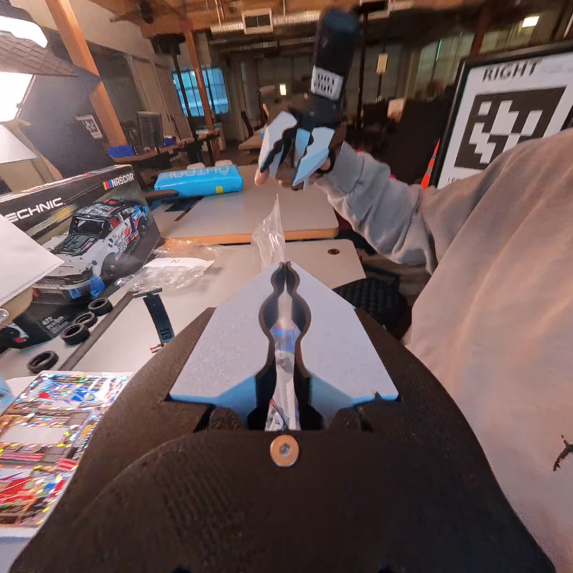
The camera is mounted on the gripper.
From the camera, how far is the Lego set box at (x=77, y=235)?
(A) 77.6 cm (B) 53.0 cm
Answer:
B
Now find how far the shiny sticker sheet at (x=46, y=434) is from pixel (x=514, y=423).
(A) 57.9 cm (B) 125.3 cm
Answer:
A
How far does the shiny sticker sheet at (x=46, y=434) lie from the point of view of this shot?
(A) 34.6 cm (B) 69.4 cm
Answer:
A
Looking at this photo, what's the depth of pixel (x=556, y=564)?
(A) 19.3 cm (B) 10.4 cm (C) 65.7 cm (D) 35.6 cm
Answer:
A
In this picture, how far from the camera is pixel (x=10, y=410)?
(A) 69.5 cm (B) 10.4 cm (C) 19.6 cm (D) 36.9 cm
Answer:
D
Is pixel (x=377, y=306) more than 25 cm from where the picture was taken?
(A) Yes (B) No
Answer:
A
